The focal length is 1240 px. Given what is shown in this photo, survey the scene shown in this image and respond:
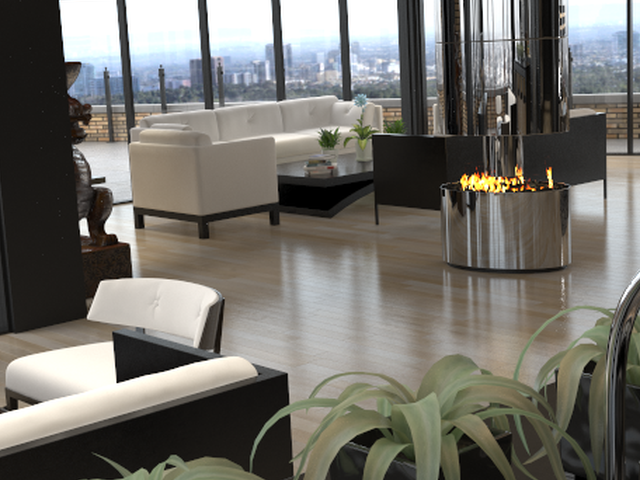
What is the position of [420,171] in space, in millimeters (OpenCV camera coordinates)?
(780, -530, 9720)

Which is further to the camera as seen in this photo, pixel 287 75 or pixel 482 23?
pixel 287 75

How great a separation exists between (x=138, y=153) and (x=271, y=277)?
263cm

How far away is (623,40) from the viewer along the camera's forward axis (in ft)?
45.1

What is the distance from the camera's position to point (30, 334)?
7.07 metres

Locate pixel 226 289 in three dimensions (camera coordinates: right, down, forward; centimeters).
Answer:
(-61, 32, 800)

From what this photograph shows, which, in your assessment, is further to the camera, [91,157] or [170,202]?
[91,157]

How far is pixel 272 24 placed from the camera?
43.9ft

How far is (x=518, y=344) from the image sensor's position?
6339 millimetres

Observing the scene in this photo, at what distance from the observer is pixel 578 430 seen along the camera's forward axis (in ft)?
5.31

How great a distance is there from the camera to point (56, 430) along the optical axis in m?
2.94

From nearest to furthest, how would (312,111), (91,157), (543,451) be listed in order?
(543,451)
(91,157)
(312,111)

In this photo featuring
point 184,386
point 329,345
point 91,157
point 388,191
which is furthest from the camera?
point 91,157

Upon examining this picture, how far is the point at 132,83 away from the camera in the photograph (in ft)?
40.2

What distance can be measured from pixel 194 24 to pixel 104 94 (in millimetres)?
1301

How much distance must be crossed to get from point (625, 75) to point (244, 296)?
24.5ft

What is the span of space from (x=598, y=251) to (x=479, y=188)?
3.44 ft

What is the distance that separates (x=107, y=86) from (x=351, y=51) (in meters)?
3.29

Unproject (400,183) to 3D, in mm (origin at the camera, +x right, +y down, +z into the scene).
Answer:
(639, -451, 9899)

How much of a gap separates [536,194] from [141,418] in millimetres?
5237

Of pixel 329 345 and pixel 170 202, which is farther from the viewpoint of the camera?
pixel 170 202

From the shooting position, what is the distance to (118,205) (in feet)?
39.8

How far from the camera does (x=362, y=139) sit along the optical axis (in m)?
11.7
